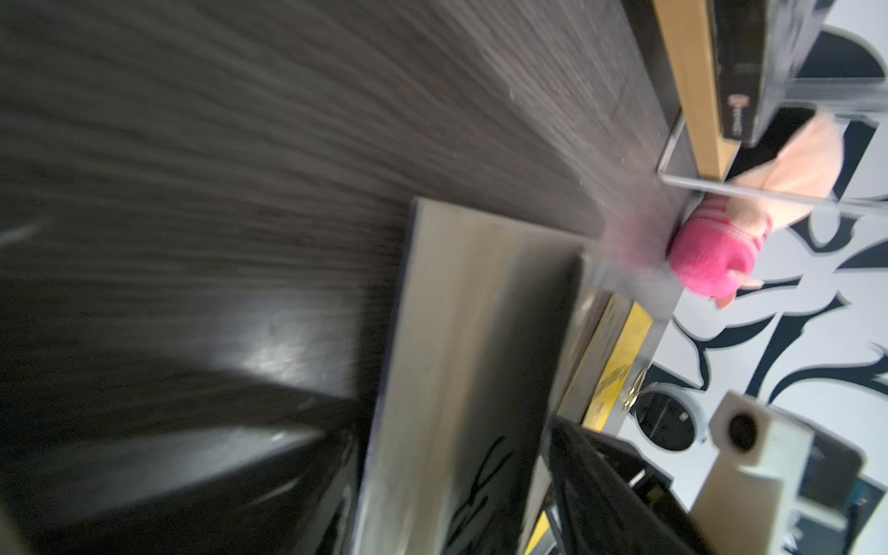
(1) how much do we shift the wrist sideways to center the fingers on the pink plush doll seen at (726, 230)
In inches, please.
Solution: right: 10.0
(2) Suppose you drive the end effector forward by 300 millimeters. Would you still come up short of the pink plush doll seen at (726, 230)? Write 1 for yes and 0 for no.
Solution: 0
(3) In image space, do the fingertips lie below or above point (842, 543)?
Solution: above
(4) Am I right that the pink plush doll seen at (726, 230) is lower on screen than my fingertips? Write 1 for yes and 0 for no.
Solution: 0
